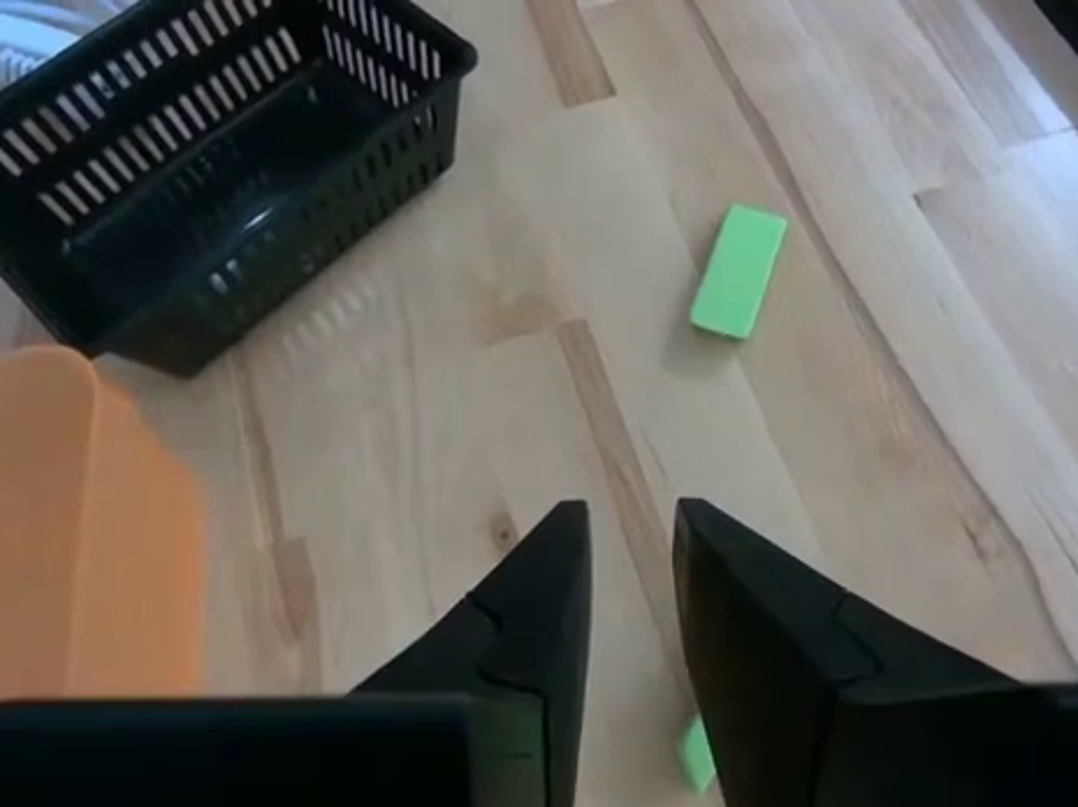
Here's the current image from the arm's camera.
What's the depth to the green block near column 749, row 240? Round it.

27cm

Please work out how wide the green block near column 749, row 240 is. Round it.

2cm

